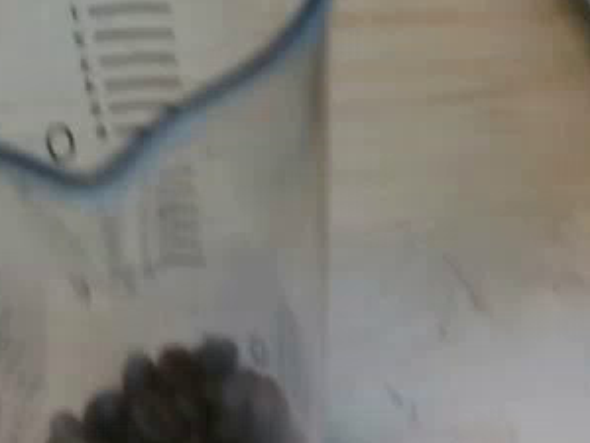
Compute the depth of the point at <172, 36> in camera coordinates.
Roughly 0.140 meters

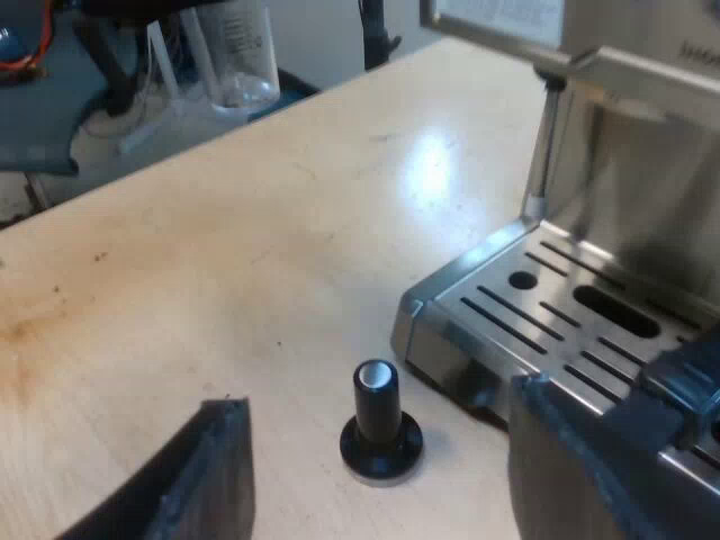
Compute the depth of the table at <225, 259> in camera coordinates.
Roughly 0.564 meters

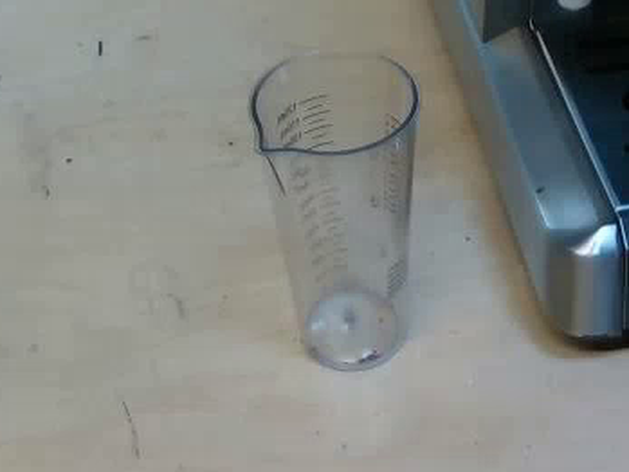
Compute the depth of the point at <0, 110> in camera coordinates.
Roughly 0.525 meters

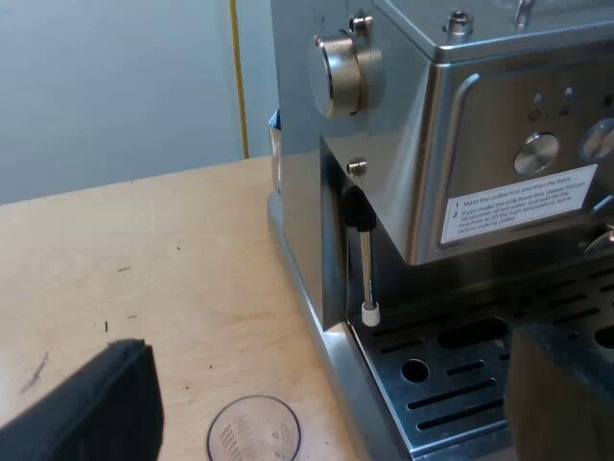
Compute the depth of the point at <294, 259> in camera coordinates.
Roughly 0.496 meters

